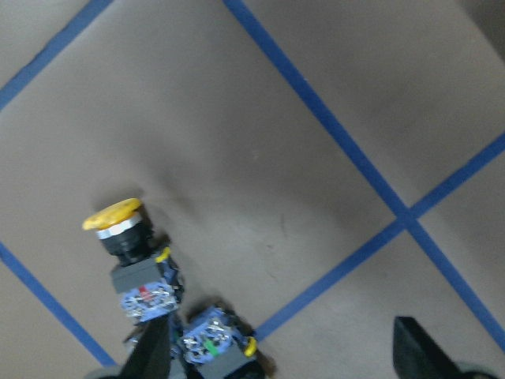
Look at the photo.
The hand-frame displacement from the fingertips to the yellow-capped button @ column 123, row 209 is 0.101 m to the left, 0.035 m up and 0.090 m forward.
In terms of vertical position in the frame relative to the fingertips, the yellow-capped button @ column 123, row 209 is further up.
